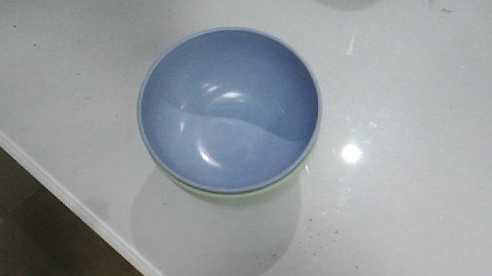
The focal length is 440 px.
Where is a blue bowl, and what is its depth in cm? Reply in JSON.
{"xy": [229, 104], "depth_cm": 39.0}
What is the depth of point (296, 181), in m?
0.39
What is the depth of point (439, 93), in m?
0.43
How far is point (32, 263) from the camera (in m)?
1.23
